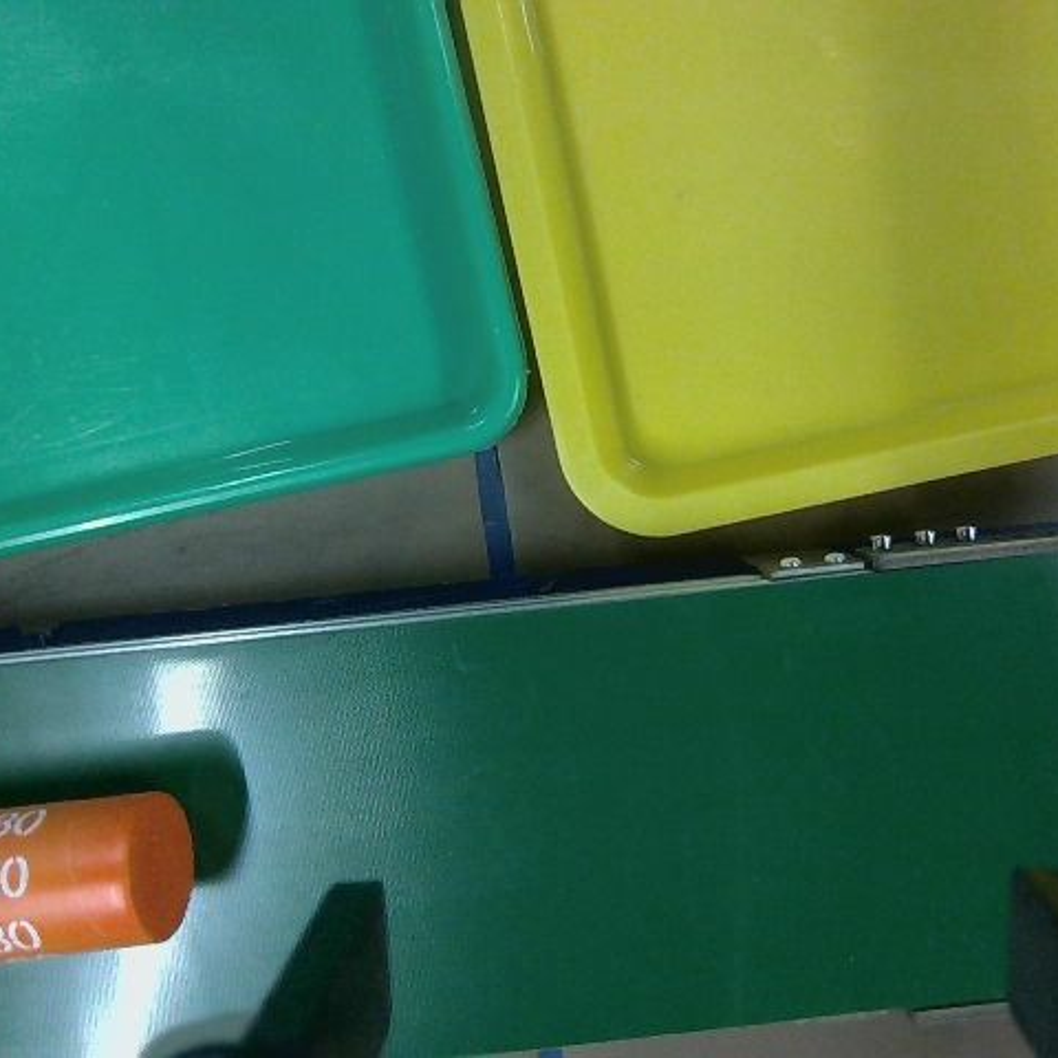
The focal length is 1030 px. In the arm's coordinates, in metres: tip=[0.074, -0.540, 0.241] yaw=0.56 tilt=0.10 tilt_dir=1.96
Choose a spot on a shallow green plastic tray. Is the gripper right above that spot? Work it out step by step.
Shallow green plastic tray: pixel (206, 281)
Going straight down, the gripper lands at: (645, 697)
Offset right in the picture ≈ -0.160 m
Offset up in the picture ≈ 0.151 m
Picture right, in the arm's axes = (cos(yaw), sin(yaw)) = (cos(0.56), sin(0.56)) = (0.847, 0.531)
Picture up, in the arm's axes = (-sin(yaw), cos(yaw)) = (-0.531, 0.847)
Move = offset right × picture right + offset up × picture up = -0.160 × (0.847, 0.531) + 0.151 × (-0.531, 0.847) = (-0.216, 0.043) m
Goal = tip + move = (0.074, -0.540) + (-0.216, 0.043) = (-0.142, -0.497) m
Length of the move = √((-0.216)² + 0.043²) = 0.220 m
Lined up (within 0.02 m)? 0.220 ≥ 0.02, so no
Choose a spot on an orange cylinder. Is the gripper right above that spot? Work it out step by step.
Orange cylinder: pixel (69, 876)
Going straight down, the gripper lands at: (645, 697)
Offset right in the picture ≈ -0.180 m
Offset up in the picture ≈ -0.048 m
Picture right, in the arm's axes = (cos(yaw), sin(yaw)) = (cos(0.56), sin(0.56)) = (0.847, 0.531)
Picture up, in the arm's axes = (-sin(yaw), cos(yaw)) = (-0.531, 0.847)
Move = offset right × picture right + offset up × picture up = -0.180 × (0.847, 0.531) + (-0.048) × (-0.531, 0.847) = (-0.127, -0.136) m
Goal = tip + move = (0.074, -0.540) + (-0.127, -0.136) = (-0.053, -0.676) m
Length of the move = √((-0.127)² + (-0.136)²) = 0.186 m
Lined up (within 0.02 m)? 0.186 ≥ 0.02, so no
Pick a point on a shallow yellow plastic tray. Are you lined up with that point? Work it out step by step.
Shallow yellow plastic tray: pixel (847, 247)
Going straight down, the gripper lands at: (645, 697)
Offset right in the picture ≈ 0.083 m
Offset up in the picture ≈ 0.159 m
Picture right, in the arm's axes = (cos(yaw), sin(yaw)) = (cos(0.56), sin(0.56)) = (0.847, 0.531)
Picture up, in the arm's axes = (-sin(yaw), cos(yaw)) = (-0.531, 0.847)
Move = offset right × picture right + offset up × picture up = 0.083 × (0.847, 0.531) + 0.159 × (-0.531, 0.847) = (-0.014, 0.179) m
Goal = tip + move = (0.074, -0.540) + (-0.014, 0.179) = (0.060, -0.361) m
Length of the move = √((-0.014)² + 0.179²) = 0.180 m
Lined up (within 0.02 m)? 0.180 ≥ 0.02, so no
